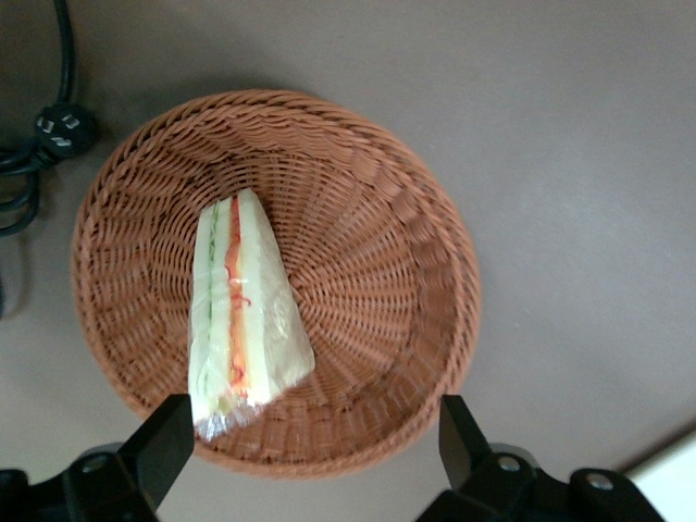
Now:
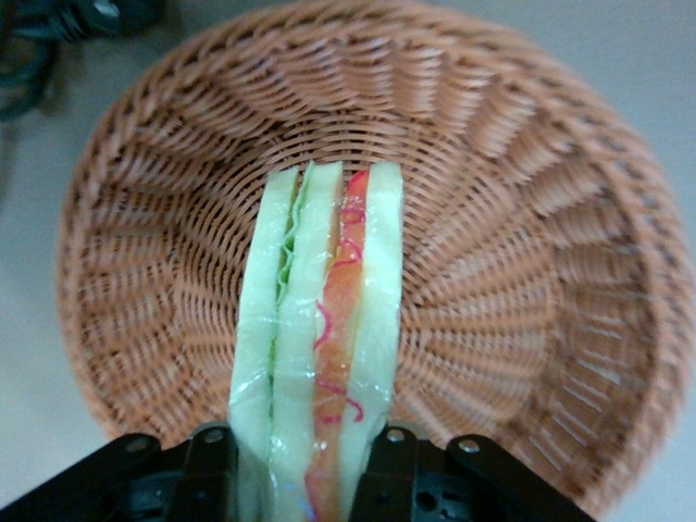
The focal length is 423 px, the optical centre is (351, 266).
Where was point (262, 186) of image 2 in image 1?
[194, 222]
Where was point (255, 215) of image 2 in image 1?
[195, 242]
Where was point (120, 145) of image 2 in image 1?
[94, 222]
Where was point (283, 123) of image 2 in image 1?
[193, 178]
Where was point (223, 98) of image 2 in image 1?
[148, 175]
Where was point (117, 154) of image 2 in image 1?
[94, 229]
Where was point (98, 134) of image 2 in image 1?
[79, 220]
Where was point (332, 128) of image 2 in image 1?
[224, 172]
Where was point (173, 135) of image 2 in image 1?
[125, 207]
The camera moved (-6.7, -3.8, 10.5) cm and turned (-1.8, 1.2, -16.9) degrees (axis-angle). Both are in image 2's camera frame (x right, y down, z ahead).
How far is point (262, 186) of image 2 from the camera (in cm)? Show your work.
Match in image 1: (194, 222)
Lens distortion: small
Corrected for the turn = (194, 222) rotated by (1.8, -1.2, 16.9) degrees = (205, 163)
Parallax in x = 205 − 262 = -57 px
Pixels from centre = 205 − 351 = -146 px
Depth = (focal length × move right − pixels from centre × move ahead) ÷ parallax = (423 × (-6.7) − (-146) × 10.5) ÷ (-57) = (-2834.1 − (-1533)) ÷ (-57) = -1301.1 ÷ (-57) = 22.8 cm
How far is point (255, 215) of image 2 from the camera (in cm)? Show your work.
Match in image 1: (195, 242)
Lens distortion: small
Corrected for the turn = (195, 242) rotated by (1.8, -1.2, 16.9) degrees = (200, 182)
Parallax in x = 200 − 255 = -55 px
Pixels from centre = 200 − 351 = -151 px
Depth = (focal length × move right − pixels from centre × move ahead) ÷ parallax = (423 × (-6.7) − (-151) × 10.5) ÷ (-55) = (-2834.1 − (-1585.5)) ÷ (-55) = -1248.6 ÷ (-55) = 22.7 cm
